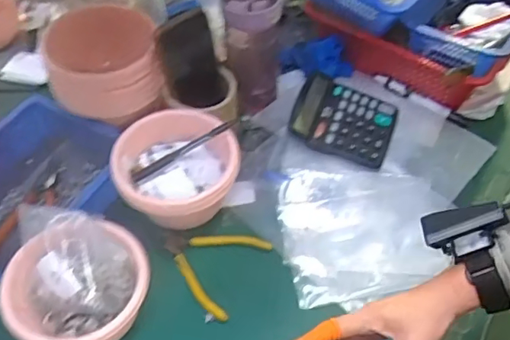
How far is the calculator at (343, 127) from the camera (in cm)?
79.5
